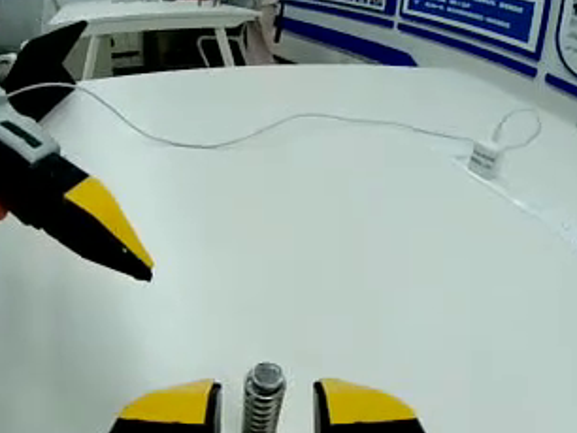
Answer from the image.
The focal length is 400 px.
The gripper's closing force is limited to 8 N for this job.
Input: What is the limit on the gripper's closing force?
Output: 8 N
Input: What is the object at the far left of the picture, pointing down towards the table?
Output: It is a black and yellow pointed gripper or tool tip.
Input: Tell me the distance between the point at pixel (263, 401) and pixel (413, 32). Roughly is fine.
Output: 2944 mm.
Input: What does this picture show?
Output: A close-up robot camera view shows black and yellow gripper tips around a small silvery cylindrical part above a white table, with a thin cable running across the surface and blue and white signs behind.
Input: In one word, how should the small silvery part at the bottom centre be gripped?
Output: Gently
